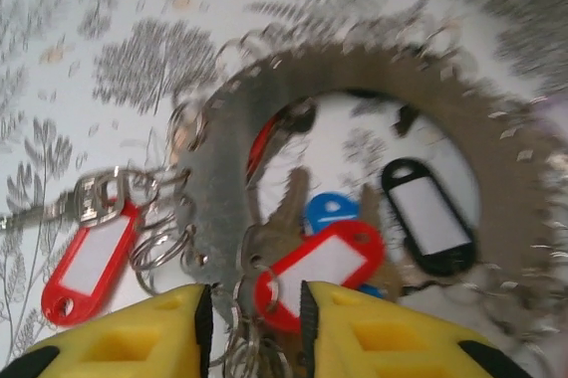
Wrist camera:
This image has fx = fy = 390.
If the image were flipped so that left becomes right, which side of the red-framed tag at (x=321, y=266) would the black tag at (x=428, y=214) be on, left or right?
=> Left
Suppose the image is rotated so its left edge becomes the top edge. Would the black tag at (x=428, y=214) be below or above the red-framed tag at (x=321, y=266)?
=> Below
